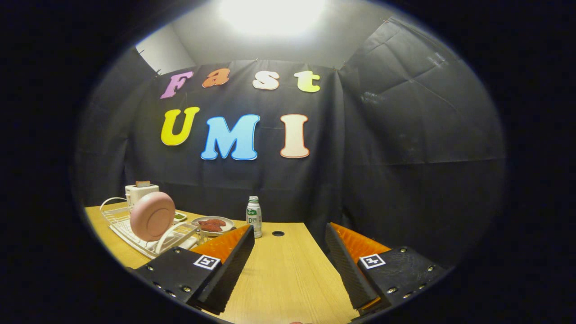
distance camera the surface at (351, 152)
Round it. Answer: approximately 80 centimeters
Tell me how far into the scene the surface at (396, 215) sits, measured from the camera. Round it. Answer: approximately 45 centimeters
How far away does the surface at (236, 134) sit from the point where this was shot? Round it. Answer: approximately 79 centimeters
